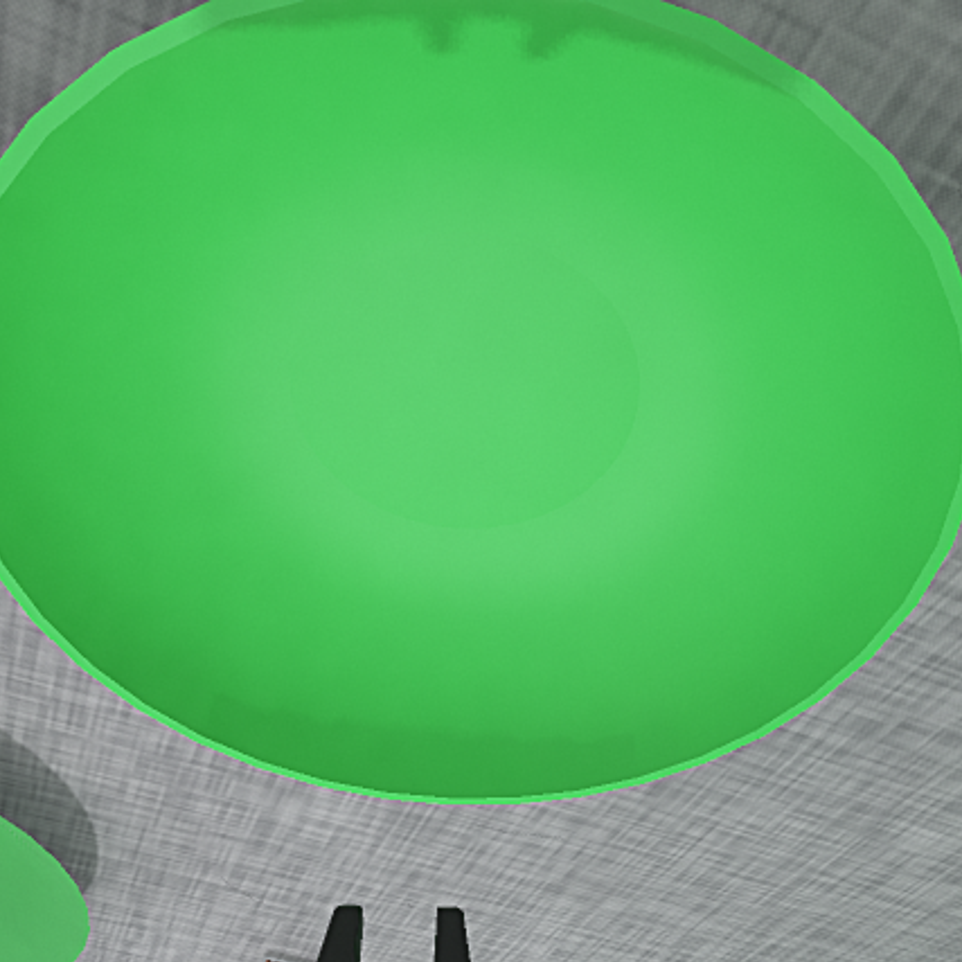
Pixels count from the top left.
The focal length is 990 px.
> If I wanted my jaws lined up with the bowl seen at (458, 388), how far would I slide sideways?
right: 0.3 centimeters
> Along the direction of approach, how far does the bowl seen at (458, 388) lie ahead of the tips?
13.0 centimeters
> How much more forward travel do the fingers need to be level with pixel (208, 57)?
9.7 centimeters
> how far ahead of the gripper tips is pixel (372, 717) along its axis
10.5 centimeters
